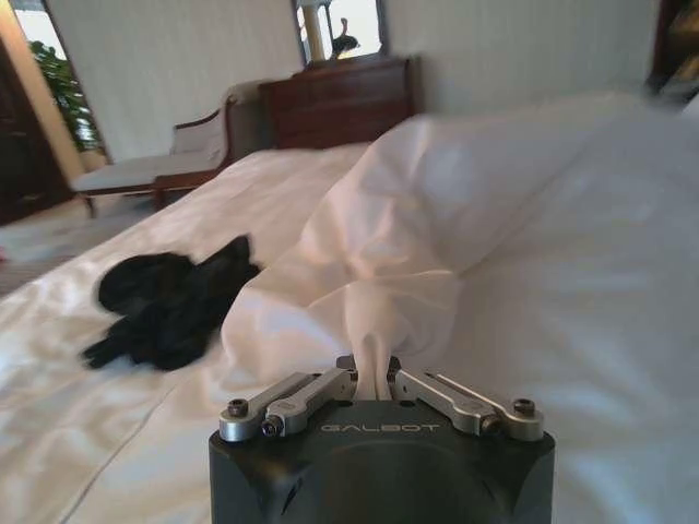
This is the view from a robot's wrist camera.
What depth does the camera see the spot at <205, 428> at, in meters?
Maybe 0.474 meters.
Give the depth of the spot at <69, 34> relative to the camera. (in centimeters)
Approximately 396.3 centimeters.
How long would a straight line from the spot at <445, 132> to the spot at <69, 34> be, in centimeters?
roughly 489.4 centimeters
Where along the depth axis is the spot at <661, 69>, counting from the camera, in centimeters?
It's about 281.4 centimeters away.
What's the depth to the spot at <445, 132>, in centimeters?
Maybe 39.2 centimeters.
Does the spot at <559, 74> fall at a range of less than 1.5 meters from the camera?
nope
